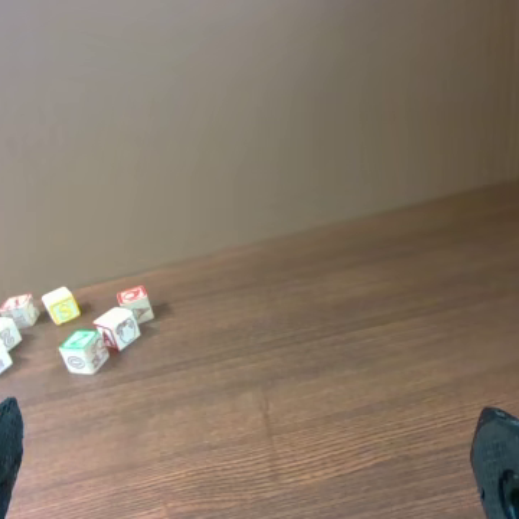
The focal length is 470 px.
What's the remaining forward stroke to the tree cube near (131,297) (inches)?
Estimated 14.2 inches.
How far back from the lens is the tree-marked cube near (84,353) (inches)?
The depth is 16.9 inches.
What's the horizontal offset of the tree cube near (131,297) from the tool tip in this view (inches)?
4.9 inches to the left.
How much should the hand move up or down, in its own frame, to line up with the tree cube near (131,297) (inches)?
The up/down offset of the tree cube near (131,297) from the tool axis, in the end effector's frame, is 6.8 inches down.
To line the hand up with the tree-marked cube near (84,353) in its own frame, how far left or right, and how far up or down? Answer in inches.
The gripper should go 6.0 inches to the left and 7.4 inches down.
